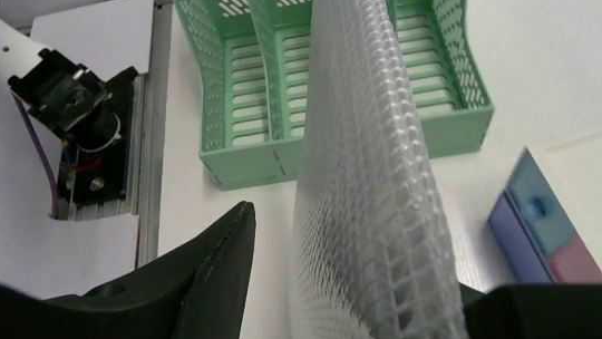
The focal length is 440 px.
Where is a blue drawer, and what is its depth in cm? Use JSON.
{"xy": [539, 207], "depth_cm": 36.8}
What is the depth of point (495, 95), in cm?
57.5
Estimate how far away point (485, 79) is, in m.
0.589
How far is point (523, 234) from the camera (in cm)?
41.0
